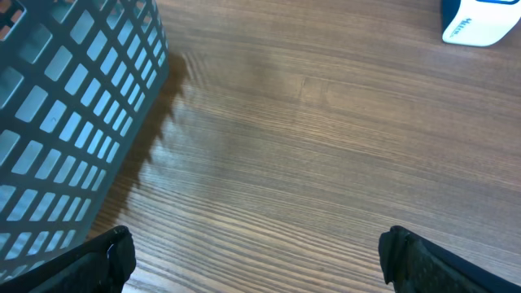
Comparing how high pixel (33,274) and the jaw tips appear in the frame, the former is lower.
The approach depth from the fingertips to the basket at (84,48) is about 16.2 centimeters.
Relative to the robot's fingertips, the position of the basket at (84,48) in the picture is higher.
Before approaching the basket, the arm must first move 14.8 centimeters to the left and 5.0 centimeters up.
